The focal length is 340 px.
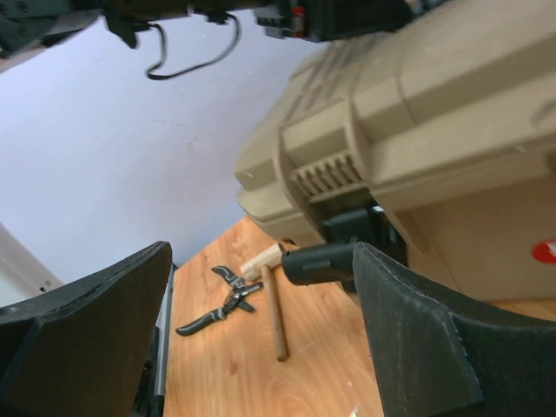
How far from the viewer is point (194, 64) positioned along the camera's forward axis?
66.3cm

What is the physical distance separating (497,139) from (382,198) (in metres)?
0.062

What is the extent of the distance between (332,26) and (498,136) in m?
0.133

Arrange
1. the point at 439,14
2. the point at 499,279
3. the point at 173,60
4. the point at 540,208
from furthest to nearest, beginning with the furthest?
the point at 173,60, the point at 499,279, the point at 439,14, the point at 540,208

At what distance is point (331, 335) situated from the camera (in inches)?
14.33

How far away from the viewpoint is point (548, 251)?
0.215 metres

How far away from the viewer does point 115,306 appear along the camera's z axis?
0.326 feet

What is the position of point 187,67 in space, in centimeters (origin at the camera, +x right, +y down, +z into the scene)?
(-17.9, -27.8, 66.2)

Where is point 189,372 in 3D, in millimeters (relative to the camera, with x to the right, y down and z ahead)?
(-121, 224, 463)

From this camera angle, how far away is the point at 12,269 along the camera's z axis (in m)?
0.373

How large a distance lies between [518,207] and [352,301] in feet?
0.720

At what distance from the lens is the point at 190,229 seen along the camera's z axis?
0.783 meters

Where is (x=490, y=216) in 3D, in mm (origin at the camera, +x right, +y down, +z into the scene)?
(129, 5, 205)

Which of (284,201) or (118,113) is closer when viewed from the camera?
(284,201)

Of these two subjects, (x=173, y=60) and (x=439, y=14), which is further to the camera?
(x=173, y=60)

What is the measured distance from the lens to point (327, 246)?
206mm

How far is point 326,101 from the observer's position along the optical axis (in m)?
0.221

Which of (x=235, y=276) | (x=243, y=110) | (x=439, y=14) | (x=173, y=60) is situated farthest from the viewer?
(x=243, y=110)

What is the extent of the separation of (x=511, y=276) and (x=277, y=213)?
0.571ft

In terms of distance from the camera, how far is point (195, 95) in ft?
2.242

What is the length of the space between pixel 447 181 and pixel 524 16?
0.077 metres

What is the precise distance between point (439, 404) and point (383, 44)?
23.1 centimetres
